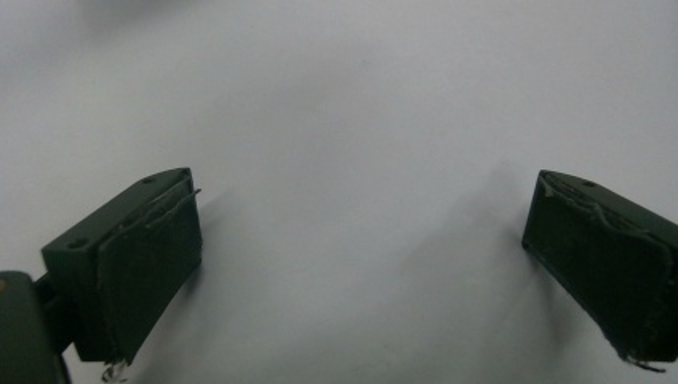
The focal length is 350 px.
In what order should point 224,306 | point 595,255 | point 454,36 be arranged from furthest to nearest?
point 454,36, point 224,306, point 595,255

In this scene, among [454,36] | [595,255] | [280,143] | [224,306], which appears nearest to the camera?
[595,255]

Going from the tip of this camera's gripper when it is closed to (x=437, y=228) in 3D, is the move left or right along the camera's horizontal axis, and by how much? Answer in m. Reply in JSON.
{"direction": "right", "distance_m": 0.019}

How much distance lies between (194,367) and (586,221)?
93 millimetres

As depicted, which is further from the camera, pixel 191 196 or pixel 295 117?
pixel 295 117

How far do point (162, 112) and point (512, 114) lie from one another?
117mm

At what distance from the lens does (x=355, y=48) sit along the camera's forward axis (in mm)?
128

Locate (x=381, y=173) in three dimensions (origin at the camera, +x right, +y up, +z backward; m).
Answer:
(0.013, 0.006, -0.107)

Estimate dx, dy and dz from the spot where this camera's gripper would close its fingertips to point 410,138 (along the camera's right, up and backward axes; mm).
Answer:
(13, 19, -1)

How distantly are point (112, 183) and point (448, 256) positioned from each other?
0.331 ft

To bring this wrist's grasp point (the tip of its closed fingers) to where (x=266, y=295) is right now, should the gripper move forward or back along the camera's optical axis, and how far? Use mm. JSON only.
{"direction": "back", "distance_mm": 20}

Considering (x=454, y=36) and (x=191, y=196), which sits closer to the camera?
(x=191, y=196)

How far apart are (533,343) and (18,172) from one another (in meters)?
0.15

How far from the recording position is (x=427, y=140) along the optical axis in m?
0.11

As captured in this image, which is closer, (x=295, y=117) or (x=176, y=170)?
(x=176, y=170)

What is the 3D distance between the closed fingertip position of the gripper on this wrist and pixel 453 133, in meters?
0.04

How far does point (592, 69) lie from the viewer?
12.7 cm

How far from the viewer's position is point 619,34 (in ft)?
0.44

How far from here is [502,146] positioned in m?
0.11

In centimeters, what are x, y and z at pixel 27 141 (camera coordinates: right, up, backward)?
(-9.7, 1.6, -10.7)

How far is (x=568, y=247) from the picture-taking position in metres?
0.07

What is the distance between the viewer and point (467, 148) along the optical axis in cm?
11.2

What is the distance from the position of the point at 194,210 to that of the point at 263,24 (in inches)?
3.27

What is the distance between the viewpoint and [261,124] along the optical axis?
113 millimetres

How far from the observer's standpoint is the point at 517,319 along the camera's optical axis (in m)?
0.09

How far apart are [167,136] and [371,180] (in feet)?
0.22

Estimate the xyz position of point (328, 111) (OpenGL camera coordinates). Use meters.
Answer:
(-0.004, 0.027, -0.116)
